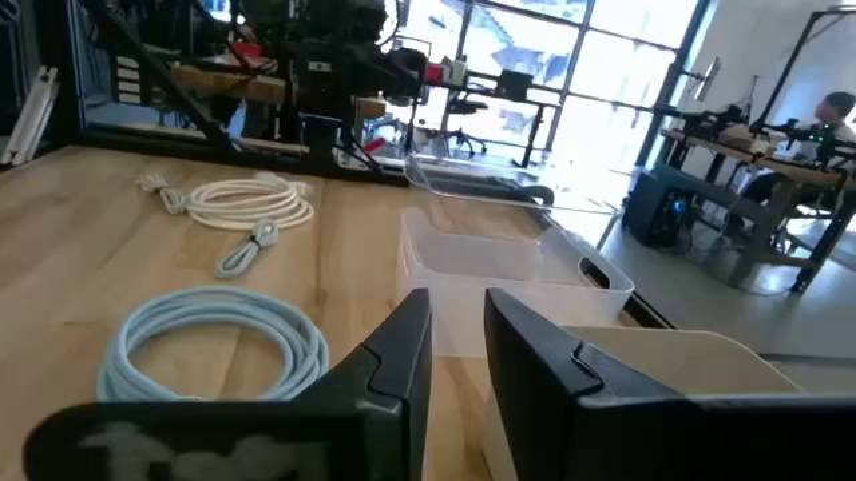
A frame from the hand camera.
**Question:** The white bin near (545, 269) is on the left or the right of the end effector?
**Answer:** Should be right.

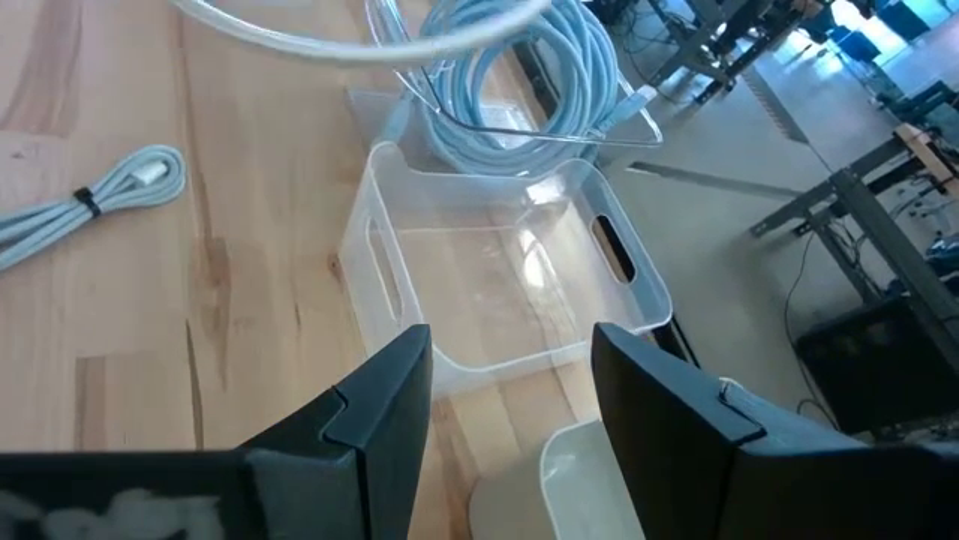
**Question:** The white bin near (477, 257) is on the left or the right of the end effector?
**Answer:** Should be left.

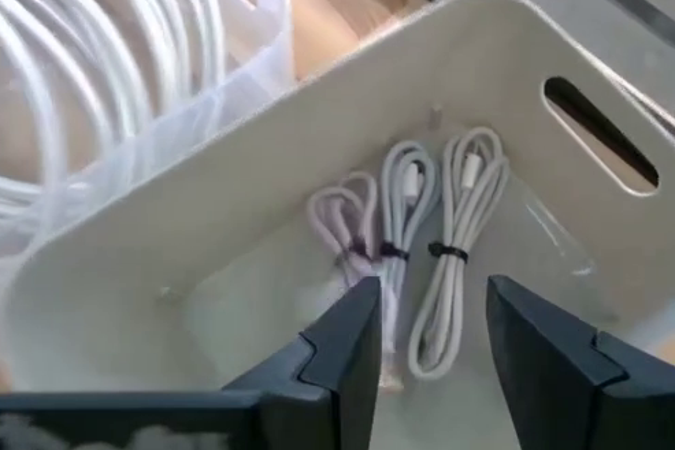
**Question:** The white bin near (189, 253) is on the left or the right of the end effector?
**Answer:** Should be left.

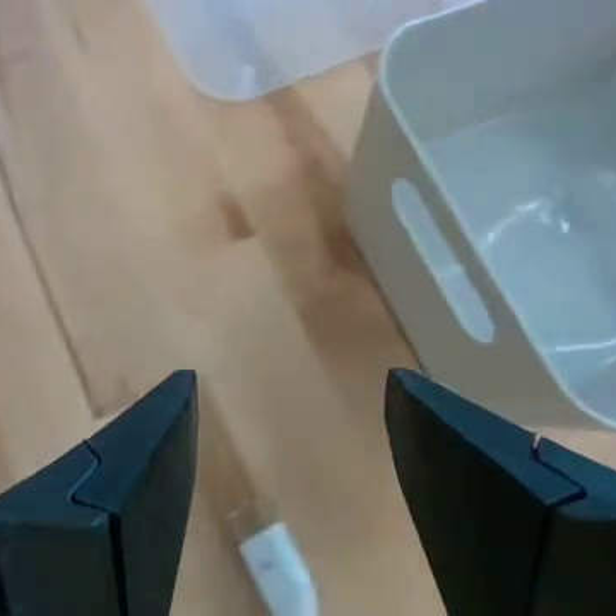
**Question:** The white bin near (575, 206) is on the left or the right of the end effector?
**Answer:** Should be right.

